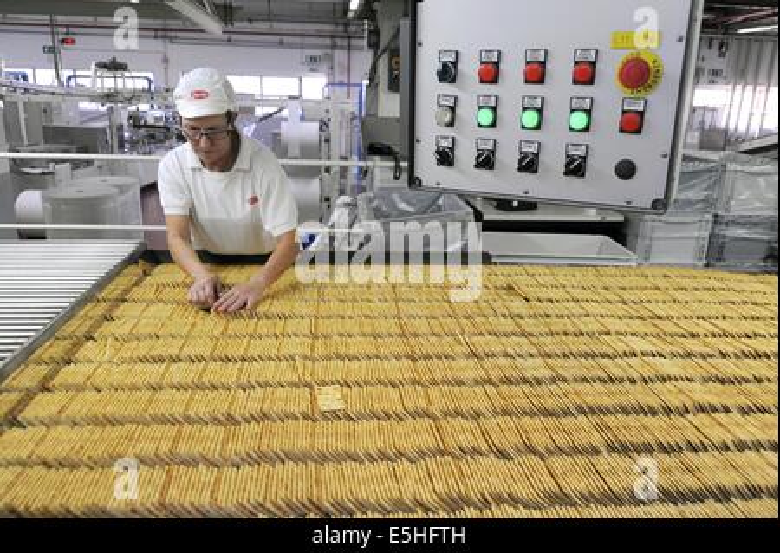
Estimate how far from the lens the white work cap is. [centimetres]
236 centimeters
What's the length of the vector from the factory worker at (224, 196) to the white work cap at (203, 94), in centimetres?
38 centimeters
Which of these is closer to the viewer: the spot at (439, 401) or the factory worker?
The spot at (439, 401)
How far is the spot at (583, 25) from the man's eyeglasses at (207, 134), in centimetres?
115 centimeters
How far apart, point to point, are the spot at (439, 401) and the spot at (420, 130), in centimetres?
80 centimeters
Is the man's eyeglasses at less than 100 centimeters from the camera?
Nope
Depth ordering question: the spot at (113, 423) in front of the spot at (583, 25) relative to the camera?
Yep
